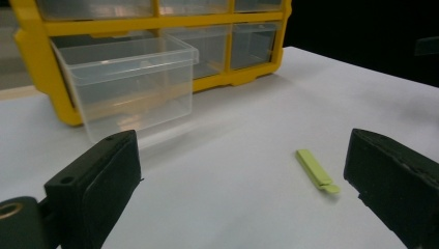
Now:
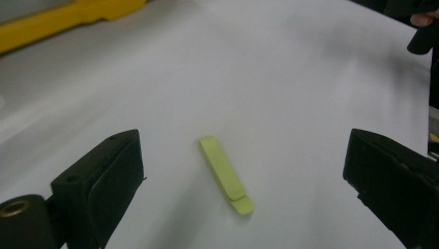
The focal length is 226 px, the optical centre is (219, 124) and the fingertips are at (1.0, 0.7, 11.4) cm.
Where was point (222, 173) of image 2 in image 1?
[314, 167]
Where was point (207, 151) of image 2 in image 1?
[303, 157]
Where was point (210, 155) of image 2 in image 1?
[305, 159]
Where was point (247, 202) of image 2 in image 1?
[334, 187]
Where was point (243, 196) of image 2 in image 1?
[331, 183]
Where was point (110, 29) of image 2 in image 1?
[234, 90]
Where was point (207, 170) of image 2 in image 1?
[302, 169]
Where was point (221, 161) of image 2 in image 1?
[313, 161]
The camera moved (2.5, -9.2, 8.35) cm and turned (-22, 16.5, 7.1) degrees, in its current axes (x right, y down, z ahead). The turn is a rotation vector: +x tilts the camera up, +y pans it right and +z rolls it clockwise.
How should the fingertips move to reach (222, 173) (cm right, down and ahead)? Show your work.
Same point in image 1: (314, 167)
Lens distortion: small
Without the rotation = (314, 167) rotated by (22, -16.5, -7.1) degrees = (243, 71)
Parallax in y = 71 - 173 = -102 px
Pixels from centre = 71 - 124 = -53 px
Depth = (focal length · move down - pixels from centre · move ahead) / parallax = (226 · (-9.2) - (-53) · 8.35) / (-102) = (-2079.2 - (-442.55)) / (-102) = -1636.65 / (-102) = 16.0 cm
Right of the camera = (x - centre x) · depth / focal length = (222 - 219) · 16.0 / 226 = 0.2 cm
Down from the camera = (y - centre y) · depth / focal length = (173 - 124) · 16.0 / 226 = 3.5 cm
Offset = (right, down, depth) - fingertips = (0.2, 3.5, 16.0) - (1.0, 0.7, 11.4) = (-0.8, 2.8, 4.6) cm
Between the fingers? no
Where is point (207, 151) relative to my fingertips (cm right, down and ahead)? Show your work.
Same point in image 1: (303, 157)
Lens distortion: small
Without the rotation = (303, 157) rotated by (22, -16.5, -7.1) degrees = (233, 63)
Parallax in y = 63 - 151 = -88 px
Pixels from centre = 63 - 124 = -61 px
Depth = (focal length · move down - pixels from centre · move ahead) / parallax = (226 · (-9.2) - (-61) · 8.35) / (-88) = (-2079.2 - (-509.35)) / (-88) = -1569.85 / (-88) = 17.8 cm
Right of the camera = (x - centre x) · depth / focal length = (207 - 219) · 17.8 / 226 = -0.9 cm
Down from the camera = (y - centre y) · depth / focal length = (151 - 124) · 17.8 / 226 = 2.1 cm
Offset = (right, down, depth) - fingertips = (-0.9, 2.1, 17.8) - (1.0, 0.7, 11.4) = (-1.9, 1.4, 6.4) cm
Between the fingers? no
